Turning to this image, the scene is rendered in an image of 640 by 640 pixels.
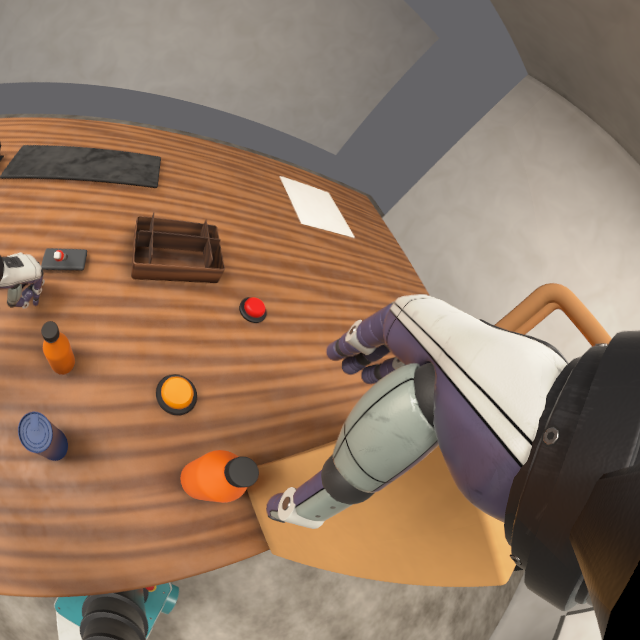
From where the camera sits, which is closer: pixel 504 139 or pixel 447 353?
pixel 447 353

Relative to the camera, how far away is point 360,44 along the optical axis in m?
2.77

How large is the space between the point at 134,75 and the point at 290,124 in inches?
100.65

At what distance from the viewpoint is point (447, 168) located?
9.494ft

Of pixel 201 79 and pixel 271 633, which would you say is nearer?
pixel 271 633

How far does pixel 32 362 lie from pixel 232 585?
1147 millimetres

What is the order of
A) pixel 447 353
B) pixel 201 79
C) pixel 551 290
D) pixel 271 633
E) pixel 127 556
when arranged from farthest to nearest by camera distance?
pixel 201 79 → pixel 271 633 → pixel 127 556 → pixel 551 290 → pixel 447 353

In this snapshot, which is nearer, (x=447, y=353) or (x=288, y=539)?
(x=447, y=353)

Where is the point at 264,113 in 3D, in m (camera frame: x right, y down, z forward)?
(-0.845, -3.145, 3.500)

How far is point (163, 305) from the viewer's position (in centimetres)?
55.7

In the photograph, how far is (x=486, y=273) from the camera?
2645mm

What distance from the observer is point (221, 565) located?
13.43 inches

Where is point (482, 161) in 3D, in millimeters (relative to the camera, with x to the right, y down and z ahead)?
(1854, -1808, 2538)

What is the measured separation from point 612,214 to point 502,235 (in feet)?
4.15

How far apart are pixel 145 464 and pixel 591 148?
376.9 cm

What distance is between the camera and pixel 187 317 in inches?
22.80

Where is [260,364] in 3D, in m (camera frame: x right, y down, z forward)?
(-0.134, 0.100, 0.628)

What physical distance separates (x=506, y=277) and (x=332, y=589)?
117.05 inches

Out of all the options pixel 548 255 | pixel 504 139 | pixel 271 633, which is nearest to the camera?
pixel 271 633

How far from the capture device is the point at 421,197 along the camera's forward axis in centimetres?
321.3

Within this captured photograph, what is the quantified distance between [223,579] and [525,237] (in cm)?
346.6

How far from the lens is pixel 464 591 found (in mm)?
1269

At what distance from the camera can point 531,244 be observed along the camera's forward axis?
223.6 cm
